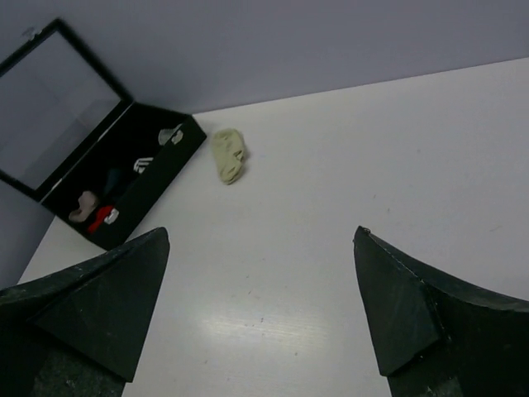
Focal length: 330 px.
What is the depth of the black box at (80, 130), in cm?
81.6
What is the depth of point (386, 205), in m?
0.54
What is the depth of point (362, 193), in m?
0.57
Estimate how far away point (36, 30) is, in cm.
70.5
